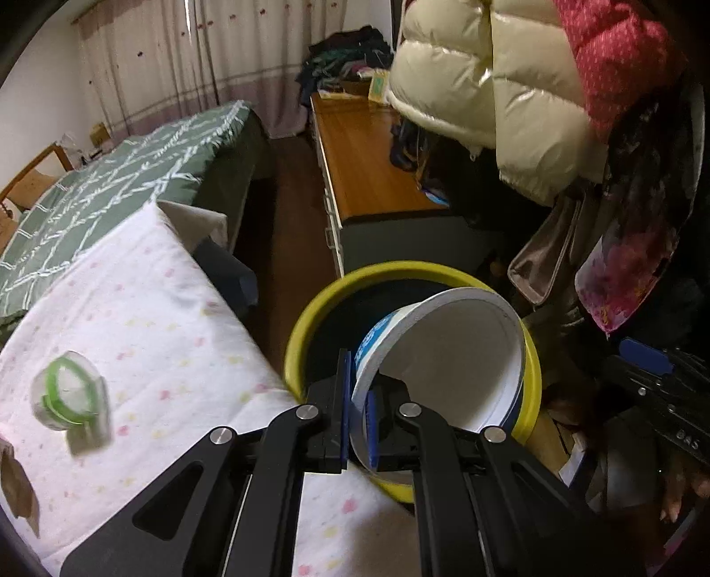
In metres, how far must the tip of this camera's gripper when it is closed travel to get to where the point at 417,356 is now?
0.04

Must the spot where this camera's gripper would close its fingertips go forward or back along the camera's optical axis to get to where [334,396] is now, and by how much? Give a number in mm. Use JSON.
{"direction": "back", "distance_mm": 44}

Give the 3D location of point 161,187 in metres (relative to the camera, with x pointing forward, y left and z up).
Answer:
(0.670, 0.609, 0.335)

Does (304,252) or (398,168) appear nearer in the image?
(398,168)

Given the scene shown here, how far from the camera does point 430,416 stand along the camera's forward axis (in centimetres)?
7.2

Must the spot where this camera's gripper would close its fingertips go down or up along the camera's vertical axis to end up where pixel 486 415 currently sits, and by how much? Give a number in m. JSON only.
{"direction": "down", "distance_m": 0.030}

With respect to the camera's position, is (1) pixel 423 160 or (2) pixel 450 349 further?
(1) pixel 423 160

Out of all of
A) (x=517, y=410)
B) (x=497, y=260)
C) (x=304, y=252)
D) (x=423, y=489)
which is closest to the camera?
(x=423, y=489)

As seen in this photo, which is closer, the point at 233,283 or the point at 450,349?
the point at 450,349

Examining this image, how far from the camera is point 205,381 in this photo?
0.521 ft

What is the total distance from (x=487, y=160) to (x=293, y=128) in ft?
8.64

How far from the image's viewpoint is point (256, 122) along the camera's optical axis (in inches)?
62.65

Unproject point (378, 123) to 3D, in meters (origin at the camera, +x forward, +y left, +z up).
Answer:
(0.991, -0.113, 0.715)

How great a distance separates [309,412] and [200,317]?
155mm

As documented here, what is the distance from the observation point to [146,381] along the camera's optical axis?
155 millimetres

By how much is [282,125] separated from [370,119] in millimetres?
1760

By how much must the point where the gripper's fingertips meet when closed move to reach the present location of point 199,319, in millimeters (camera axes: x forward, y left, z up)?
(57, 118, 14)

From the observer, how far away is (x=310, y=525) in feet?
0.35

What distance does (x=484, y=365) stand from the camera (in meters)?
0.13

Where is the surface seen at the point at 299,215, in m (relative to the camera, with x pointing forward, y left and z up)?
(1.600, 0.320, 0.470)

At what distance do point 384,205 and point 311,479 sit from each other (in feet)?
1.82

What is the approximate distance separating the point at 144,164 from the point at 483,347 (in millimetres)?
1496

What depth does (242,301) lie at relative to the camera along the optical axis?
1.781 feet

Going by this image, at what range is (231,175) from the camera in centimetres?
108.8

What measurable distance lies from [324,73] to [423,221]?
5.560ft

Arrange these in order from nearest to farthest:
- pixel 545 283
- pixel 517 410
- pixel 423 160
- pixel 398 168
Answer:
1. pixel 517 410
2. pixel 545 283
3. pixel 423 160
4. pixel 398 168

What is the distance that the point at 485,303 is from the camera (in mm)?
111
